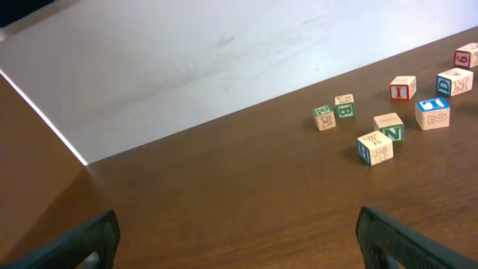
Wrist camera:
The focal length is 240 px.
| the pale block at column 374, row 143 side relative to gripper (left/right) | right |
| the pale block at column 374, row 143 ahead of fingertips along the approach axis (m) | 0.204 |
